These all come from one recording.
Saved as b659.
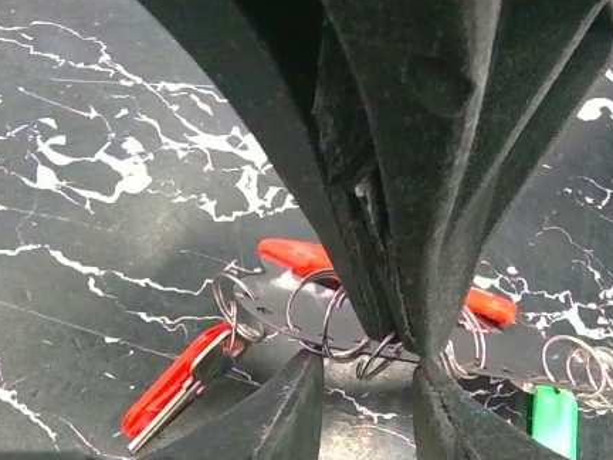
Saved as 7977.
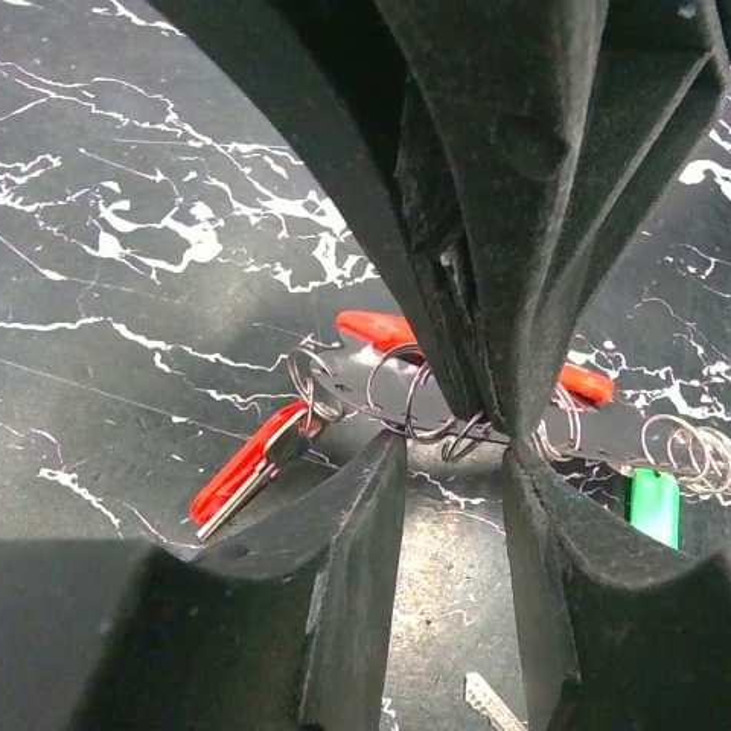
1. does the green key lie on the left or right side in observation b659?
Right
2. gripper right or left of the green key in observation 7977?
Left
